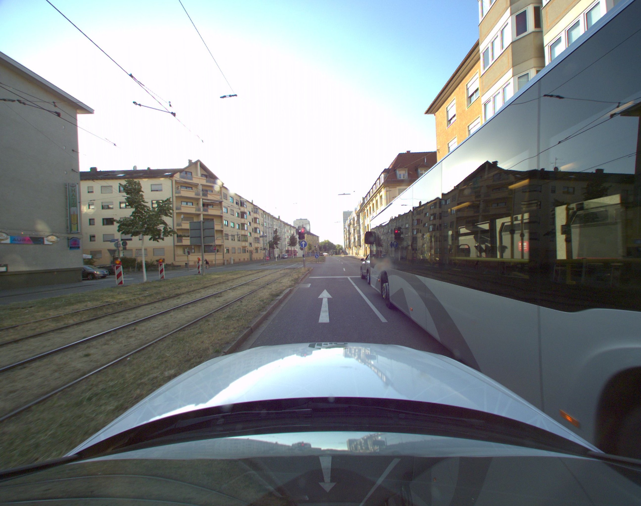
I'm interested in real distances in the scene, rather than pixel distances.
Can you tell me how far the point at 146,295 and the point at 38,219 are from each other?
49.8 feet

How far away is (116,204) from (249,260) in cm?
2809

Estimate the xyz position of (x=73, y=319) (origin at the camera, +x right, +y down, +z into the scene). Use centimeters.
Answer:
(-665, 178, 634)

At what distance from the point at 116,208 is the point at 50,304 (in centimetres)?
4317

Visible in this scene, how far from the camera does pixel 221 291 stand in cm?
1054

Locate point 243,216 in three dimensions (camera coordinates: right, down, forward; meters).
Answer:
(-19.68, -8.39, 58.03)

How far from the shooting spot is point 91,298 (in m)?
9.37

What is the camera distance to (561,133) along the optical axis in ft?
5.39

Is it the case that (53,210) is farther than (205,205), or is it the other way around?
(205,205)

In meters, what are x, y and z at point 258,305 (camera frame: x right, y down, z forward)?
(-1.86, 1.50, 6.70)

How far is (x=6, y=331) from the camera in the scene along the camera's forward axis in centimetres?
558

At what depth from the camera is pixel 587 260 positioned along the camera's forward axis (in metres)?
1.82

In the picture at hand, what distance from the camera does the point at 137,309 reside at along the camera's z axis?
292 inches

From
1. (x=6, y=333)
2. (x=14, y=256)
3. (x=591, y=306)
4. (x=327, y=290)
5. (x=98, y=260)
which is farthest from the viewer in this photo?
(x=98, y=260)

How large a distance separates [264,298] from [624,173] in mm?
7996

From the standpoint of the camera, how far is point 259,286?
11838mm

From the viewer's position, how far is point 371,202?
47.8 metres

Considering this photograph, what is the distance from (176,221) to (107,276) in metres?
16.5

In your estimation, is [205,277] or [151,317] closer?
[151,317]

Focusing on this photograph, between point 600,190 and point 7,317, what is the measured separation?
13.5 meters

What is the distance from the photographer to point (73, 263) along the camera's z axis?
1962 centimetres

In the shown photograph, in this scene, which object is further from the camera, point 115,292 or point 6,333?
point 115,292

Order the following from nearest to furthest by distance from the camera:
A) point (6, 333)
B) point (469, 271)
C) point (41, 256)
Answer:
point (469, 271) → point (6, 333) → point (41, 256)
